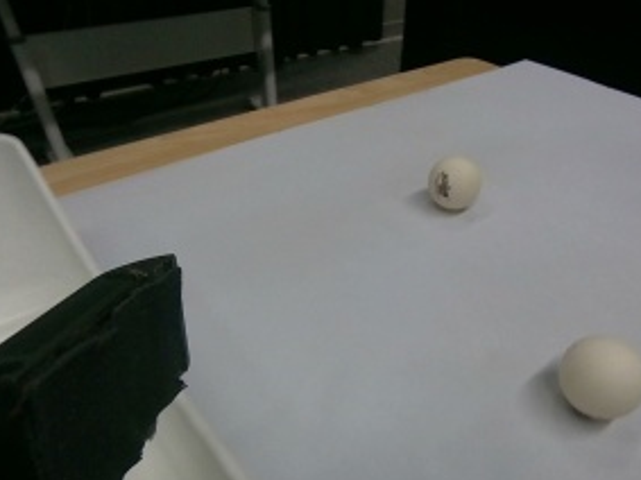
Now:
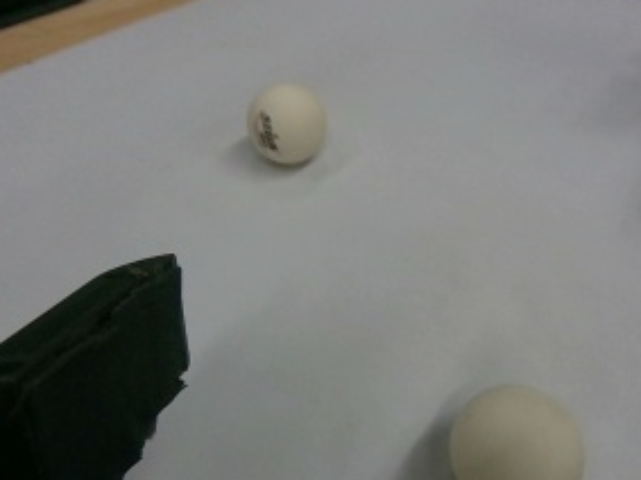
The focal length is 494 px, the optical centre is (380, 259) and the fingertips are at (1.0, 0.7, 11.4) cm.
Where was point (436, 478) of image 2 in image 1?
[543, 398]
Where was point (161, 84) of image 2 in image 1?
[366, 152]
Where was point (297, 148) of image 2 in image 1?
[460, 198]
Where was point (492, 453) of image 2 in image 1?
[581, 366]
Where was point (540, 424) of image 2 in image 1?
[616, 350]
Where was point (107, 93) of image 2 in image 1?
[332, 153]
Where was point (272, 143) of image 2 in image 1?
[446, 192]
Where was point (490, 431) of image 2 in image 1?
[584, 352]
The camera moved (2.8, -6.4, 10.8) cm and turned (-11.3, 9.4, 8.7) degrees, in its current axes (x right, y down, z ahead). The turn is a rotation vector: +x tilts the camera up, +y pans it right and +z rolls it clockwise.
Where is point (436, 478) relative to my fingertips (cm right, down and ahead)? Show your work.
Same point in image 1: (543, 398)
Lens distortion: small
Without the rotation = (543, 398) rotated by (11.3, -9.4, -8.7) degrees = (464, 276)
Parallax in y = 276 - 478 = -202 px
Pixels from centre = 276 - 259 = 17 px
Depth = (focal length * move down - pixels from centre * move ahead) / parallax = (494 * (-6.4) - 17 * 10.8) / (-202) = (-3161.6 - 183.6) / (-202) = -3345.2 / (-202) = 16.6 cm
Right of the camera = (x - centre x) * depth / focal length = (436 - 380) * 16.6 / 494 = 1.9 cm
Down from the camera = (y - centre y) * depth / focal length = (478 - 259) * 16.6 / 494 = 7.4 cm
Offset = (right, down, depth) - fingertips = (1.9, 7.4, 16.6) - (1.0, 0.7, 11.4) = (0.9, 6.7, 5.2) cm
Would closing now pinch that exact spot? no
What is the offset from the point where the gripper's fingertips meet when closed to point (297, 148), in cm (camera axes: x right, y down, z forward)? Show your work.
Same point in image 1: (460, 198)
Lens distortion: small
Without the rotation = (460, 198) rotated by (11.3, -9.4, -8.7) degrees = (362, 91)
Parallax in x = 362 - 297 = 65 px
Pixels from centre = 362 - 380 = -18 px
Depth = (focal length * move right - pixels from centre * move ahead) / parallax = (494 * 2.8 - (-18) * 10.8) / 65 = (1383.2 - (-194.4)) / 65 = 1577.6 / 65 = 24.3 cm
Right of the camera = (x - centre x) * depth / focal length = (297 - 380) * 24.3 / 494 = -4.1 cm
Down from the camera = (y - centre y) * depth / focal length = (148 - 259) * 24.3 / 494 = -5.5 cm
Offset = (right, down, depth) - fingertips = (-4.1, -5.5, 24.3) - (1.0, 0.7, 11.4) = (-5.1, -6.2, 12.9) cm
Would closing now pinch that exact spot? no
